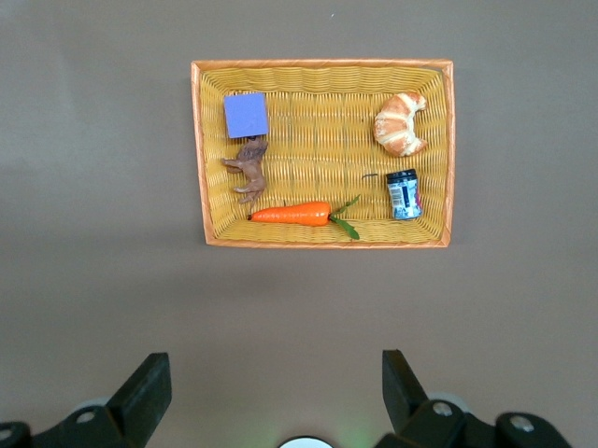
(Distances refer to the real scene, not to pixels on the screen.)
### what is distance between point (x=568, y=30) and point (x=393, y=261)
about 18.3 in

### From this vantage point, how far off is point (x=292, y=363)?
about 26.3 in

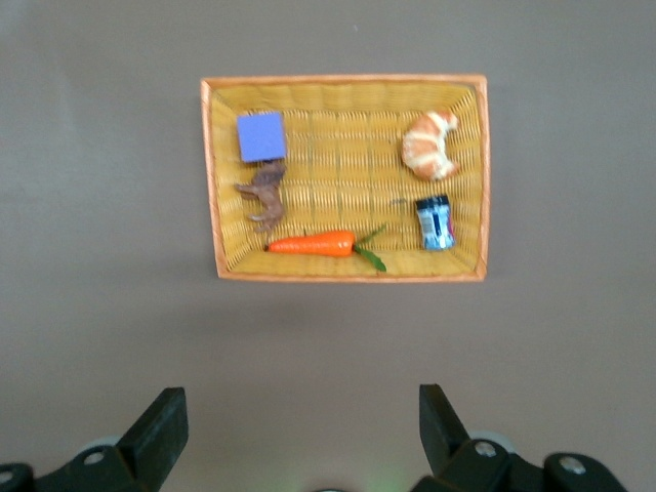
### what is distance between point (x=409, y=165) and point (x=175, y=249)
about 15.4 in

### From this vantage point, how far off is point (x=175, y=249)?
about 25.2 in

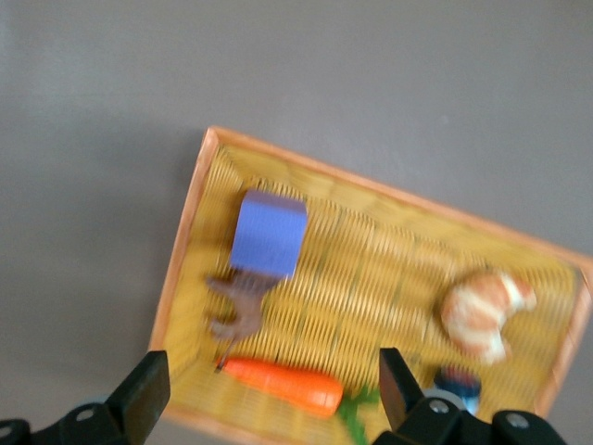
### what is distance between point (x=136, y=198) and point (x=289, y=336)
about 8.9 in

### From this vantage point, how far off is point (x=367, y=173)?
about 15.0 in

